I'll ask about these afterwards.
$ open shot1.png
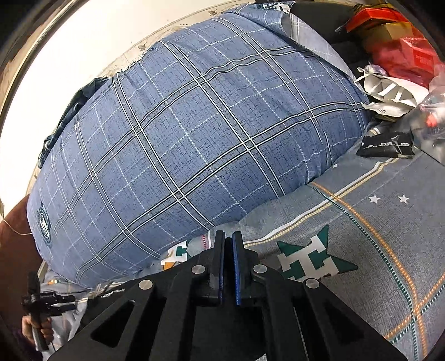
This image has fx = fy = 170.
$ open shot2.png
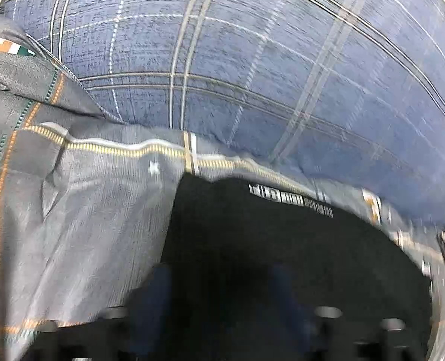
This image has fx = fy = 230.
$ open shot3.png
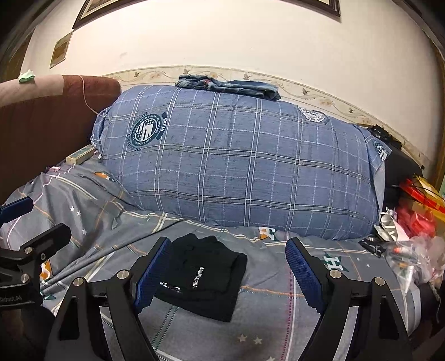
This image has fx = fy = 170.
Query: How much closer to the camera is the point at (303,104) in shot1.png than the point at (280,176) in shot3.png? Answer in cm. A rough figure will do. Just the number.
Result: 29
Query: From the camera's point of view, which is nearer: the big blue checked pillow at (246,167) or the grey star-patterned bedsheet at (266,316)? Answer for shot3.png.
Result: grey star-patterned bedsheet
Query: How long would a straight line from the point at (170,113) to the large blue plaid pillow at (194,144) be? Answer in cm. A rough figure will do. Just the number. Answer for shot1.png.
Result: 8
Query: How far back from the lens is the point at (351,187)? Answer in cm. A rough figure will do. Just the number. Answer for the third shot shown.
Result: 55
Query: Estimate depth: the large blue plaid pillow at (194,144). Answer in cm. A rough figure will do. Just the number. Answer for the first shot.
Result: 29
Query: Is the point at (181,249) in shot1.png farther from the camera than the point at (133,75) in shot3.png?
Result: No.
